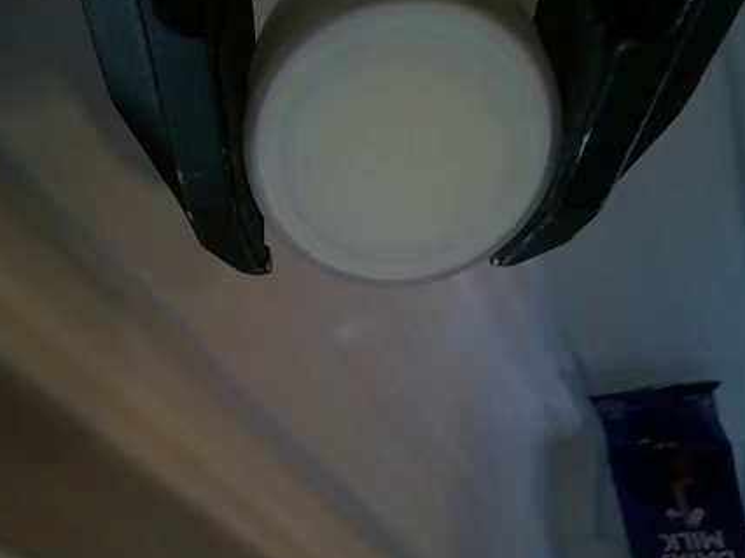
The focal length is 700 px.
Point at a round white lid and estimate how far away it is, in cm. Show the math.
Pixel: (403, 126)
Opposite edges: (249, 139), (555, 139)
Span in pixels = 555 - 249 = 306 px
Actual span ≈ 3.4 cm
Distance = focal length × actual span / span in pixels = 700 × 3.4 / 306 = 7.8 cm
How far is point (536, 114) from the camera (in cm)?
7.6
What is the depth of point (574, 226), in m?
0.09
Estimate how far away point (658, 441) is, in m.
0.43
